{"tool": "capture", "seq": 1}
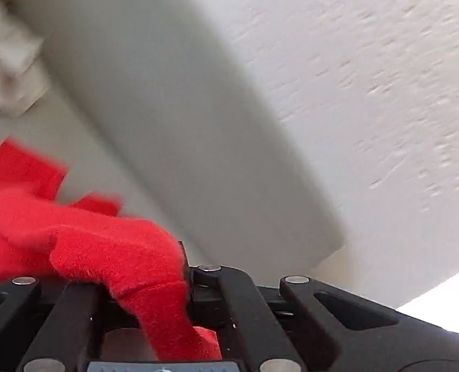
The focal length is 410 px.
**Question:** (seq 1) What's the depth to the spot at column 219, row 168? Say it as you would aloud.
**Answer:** Seventy-three centimetres

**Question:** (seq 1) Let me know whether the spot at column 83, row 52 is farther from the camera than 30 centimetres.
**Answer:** Yes

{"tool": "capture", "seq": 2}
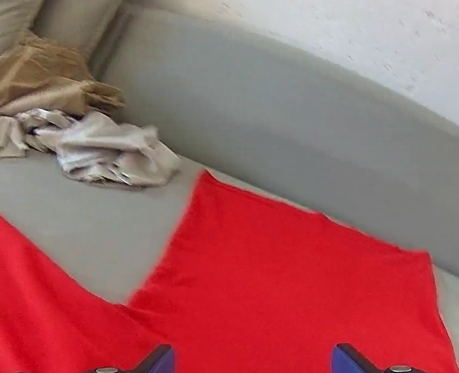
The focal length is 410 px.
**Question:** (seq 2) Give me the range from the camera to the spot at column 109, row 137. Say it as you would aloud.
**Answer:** Fifty-eight centimetres

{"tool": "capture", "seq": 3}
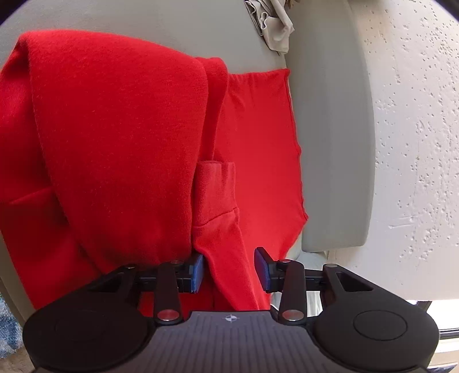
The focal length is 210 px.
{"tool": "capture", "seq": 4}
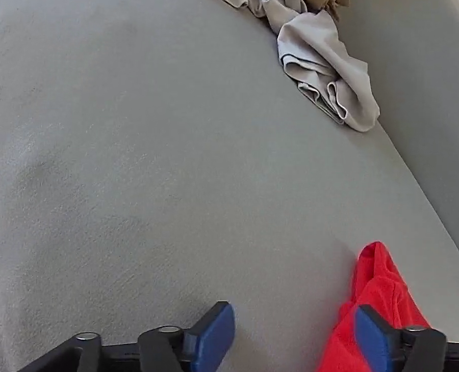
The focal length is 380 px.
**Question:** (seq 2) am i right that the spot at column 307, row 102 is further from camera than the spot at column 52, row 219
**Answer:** Yes

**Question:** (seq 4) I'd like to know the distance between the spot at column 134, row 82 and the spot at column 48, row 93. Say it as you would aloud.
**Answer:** Six centimetres

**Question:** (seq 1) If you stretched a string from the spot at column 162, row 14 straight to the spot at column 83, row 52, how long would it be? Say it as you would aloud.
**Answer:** Sixteen centimetres

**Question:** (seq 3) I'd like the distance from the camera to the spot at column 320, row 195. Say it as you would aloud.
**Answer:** Fifty-nine centimetres

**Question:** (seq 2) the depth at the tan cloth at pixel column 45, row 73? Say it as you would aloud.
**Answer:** Sixty-nine centimetres

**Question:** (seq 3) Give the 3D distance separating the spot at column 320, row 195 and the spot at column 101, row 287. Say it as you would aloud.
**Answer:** Sixty-one centimetres

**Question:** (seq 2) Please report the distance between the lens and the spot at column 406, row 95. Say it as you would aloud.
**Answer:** Seventy-eight centimetres

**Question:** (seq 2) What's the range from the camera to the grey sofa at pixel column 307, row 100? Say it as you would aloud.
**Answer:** Seventy-three centimetres

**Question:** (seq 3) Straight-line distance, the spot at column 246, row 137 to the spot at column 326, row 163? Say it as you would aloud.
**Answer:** Thirty-eight centimetres

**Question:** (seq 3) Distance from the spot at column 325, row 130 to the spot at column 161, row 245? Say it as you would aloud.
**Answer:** Fifty-five centimetres

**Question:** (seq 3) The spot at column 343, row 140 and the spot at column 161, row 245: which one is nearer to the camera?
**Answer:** The spot at column 161, row 245

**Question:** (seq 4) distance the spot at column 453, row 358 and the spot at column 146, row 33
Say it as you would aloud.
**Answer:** Twenty-six centimetres

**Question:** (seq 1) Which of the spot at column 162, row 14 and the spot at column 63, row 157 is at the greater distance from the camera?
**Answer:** The spot at column 162, row 14

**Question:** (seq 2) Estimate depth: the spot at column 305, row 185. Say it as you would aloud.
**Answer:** Seventy-one centimetres

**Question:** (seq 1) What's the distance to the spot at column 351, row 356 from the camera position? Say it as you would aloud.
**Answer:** Seven centimetres

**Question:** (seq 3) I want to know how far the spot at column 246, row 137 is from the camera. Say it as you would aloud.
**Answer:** Twenty-seven centimetres

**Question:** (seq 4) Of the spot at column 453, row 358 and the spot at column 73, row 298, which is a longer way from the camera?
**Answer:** The spot at column 73, row 298

